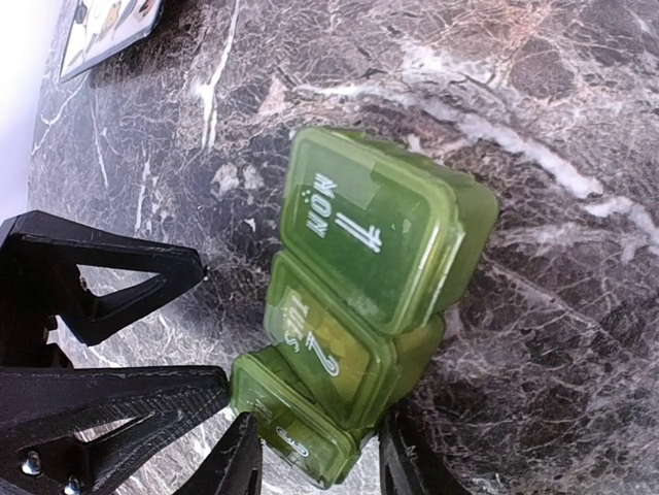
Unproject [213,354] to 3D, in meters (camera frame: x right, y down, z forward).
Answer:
(-0.045, 0.045, 0.140)

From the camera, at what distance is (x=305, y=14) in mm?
105

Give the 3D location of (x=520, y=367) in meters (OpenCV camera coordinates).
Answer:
(0.050, 0.030, 0.075)

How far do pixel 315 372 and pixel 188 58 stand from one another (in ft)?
0.490

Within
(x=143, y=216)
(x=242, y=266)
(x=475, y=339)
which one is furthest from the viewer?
(x=143, y=216)

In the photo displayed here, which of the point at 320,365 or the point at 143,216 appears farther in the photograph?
the point at 143,216

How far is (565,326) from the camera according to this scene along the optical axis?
68 millimetres

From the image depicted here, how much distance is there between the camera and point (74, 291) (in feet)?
0.405

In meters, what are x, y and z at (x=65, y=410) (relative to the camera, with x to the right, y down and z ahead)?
(-0.062, 0.039, 0.064)

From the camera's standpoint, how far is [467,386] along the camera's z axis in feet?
0.270

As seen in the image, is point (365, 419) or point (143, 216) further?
point (143, 216)

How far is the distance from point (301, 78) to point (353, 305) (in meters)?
0.078

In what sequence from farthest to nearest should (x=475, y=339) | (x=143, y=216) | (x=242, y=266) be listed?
(x=143, y=216) → (x=242, y=266) → (x=475, y=339)

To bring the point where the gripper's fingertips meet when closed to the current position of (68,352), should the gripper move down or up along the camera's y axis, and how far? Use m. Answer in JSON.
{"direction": "down", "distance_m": 0.055}

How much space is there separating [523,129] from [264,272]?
0.091 metres

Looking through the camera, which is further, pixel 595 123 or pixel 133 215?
pixel 133 215

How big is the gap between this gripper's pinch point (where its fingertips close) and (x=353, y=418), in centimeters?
2.4

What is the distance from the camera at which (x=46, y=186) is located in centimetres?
31.5

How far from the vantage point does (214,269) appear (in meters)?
0.136

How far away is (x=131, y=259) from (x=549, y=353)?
0.136 meters

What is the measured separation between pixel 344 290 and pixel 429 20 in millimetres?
78

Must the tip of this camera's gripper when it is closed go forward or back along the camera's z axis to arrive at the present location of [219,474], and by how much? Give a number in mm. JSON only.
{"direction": "back", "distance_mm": 32}

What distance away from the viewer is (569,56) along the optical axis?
0.062 m

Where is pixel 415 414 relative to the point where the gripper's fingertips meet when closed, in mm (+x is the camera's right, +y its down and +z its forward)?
(27, -5, -3)

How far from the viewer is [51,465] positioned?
0.071 meters

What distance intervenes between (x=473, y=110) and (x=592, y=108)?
3.1cm

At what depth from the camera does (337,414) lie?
0.252ft
